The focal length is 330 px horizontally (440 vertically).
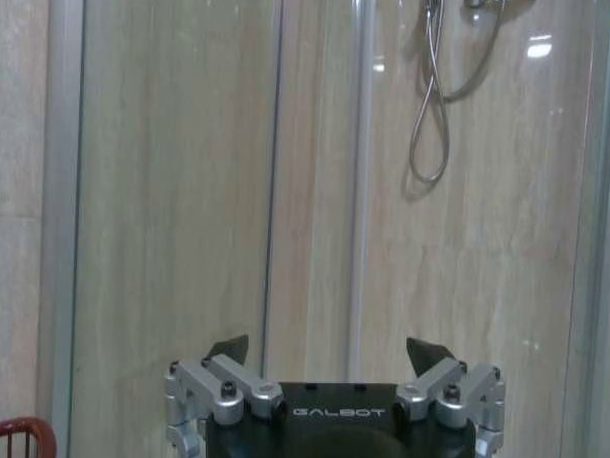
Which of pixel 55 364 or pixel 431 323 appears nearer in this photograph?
pixel 55 364

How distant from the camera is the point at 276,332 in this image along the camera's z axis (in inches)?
41.45

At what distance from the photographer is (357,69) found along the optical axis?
3.802 feet

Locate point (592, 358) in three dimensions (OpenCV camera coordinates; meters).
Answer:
(0.741, 0.250, 0.839)

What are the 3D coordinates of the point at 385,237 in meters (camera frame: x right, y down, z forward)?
(0.265, 0.020, 1.091)

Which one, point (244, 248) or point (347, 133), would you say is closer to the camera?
point (244, 248)

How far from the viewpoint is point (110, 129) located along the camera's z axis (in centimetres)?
54.7

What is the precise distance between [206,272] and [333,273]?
51.9 centimetres

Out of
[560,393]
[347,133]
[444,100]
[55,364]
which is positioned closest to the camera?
[55,364]

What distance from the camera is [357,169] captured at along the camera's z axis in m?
1.146

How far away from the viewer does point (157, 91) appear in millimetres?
630

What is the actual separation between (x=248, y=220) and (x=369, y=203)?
436 millimetres

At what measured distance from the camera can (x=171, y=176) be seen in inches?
26.33

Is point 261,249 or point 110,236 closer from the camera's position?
point 110,236

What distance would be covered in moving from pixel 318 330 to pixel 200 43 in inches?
31.04

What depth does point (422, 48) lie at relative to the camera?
1.060 m

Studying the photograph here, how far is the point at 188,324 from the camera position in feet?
2.402

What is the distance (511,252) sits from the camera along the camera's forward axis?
36.48 inches

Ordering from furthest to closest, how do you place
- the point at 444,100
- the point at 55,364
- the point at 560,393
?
the point at 444,100 → the point at 560,393 → the point at 55,364

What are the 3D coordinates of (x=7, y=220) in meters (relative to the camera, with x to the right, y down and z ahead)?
(-0.407, -0.008, 0.465)

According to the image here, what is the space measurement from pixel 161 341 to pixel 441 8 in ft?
3.447

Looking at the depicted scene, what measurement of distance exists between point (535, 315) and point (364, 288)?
0.485 meters

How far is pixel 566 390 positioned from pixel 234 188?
948mm
